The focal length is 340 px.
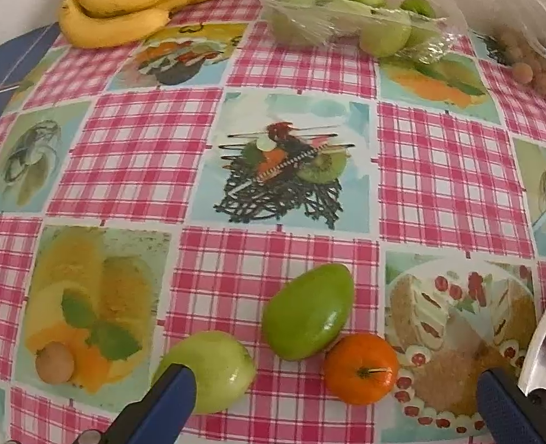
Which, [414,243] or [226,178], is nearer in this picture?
[414,243]

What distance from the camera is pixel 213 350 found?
0.144 metres

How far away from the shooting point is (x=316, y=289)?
0.157m

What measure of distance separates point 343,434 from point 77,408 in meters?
0.162

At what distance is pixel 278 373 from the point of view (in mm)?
168

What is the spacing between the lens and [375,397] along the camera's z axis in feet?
0.457

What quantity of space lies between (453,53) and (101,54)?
38.7 cm

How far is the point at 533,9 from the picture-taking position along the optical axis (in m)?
0.233

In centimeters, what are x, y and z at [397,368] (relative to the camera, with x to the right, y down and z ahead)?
(6.0, 7.1, 14.5)

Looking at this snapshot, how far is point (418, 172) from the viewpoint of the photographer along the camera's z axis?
0.221m

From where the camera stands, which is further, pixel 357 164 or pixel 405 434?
pixel 357 164

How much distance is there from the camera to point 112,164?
0.778 ft

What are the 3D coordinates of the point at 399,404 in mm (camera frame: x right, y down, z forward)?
(67, 99, 155)

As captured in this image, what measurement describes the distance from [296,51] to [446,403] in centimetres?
30.3

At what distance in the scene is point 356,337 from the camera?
0.152 metres

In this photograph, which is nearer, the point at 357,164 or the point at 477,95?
the point at 357,164

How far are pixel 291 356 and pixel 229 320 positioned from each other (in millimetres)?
47

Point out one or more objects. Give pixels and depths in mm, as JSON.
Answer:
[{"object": "small tan fruit", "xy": [56, 362], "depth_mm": 154}, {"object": "loose tangerine", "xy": [362, 367], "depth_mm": 141}, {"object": "green apple", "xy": [212, 371], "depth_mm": 140}, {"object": "green mango", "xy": [308, 318], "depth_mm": 150}]
